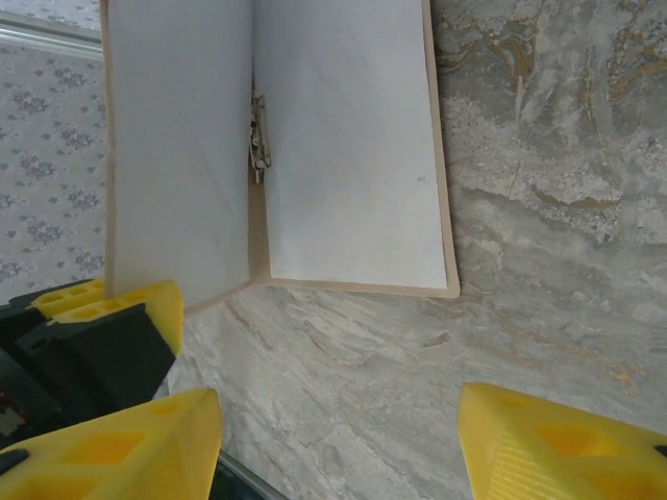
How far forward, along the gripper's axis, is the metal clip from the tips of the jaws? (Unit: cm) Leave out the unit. 33.2
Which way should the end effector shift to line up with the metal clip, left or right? left
